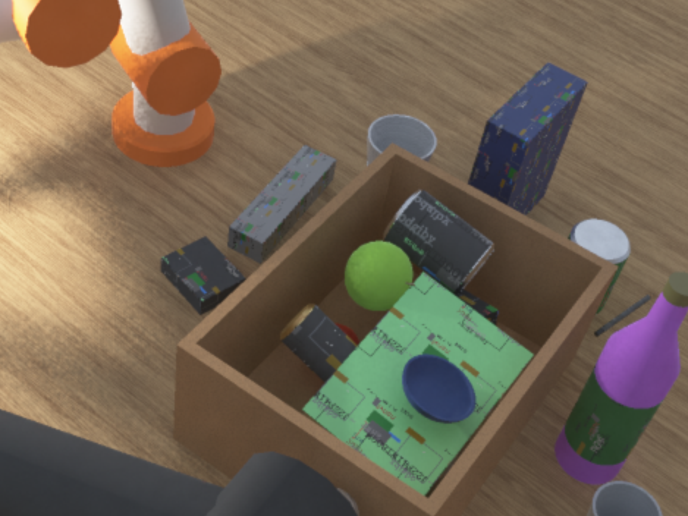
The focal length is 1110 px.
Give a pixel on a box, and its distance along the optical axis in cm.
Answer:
(280,204), 142.3 cm

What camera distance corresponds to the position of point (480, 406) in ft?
3.80

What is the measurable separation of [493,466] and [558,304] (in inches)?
8.40

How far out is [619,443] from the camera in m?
1.19

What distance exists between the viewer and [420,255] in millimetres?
1259

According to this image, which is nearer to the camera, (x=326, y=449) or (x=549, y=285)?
(x=326, y=449)

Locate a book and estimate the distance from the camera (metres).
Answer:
(379,393), 1.145 metres

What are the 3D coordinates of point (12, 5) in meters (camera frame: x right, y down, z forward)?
(-0.341, -0.261, 1.128)

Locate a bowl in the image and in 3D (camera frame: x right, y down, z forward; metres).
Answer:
(437, 389), at (0.097, 0.136, 1.155)

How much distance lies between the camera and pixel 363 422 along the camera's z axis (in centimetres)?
112.6

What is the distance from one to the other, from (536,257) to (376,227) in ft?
0.72

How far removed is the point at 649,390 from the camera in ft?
3.67

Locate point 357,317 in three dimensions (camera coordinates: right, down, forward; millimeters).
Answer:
(16, 73, 1361)

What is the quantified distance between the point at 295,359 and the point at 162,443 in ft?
0.63

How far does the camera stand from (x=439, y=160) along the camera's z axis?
1.58 m

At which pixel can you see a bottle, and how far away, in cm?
[625,387], 112.3 cm

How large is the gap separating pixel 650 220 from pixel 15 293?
33.75 inches

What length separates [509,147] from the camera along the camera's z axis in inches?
52.66

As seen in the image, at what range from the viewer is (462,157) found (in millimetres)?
1591
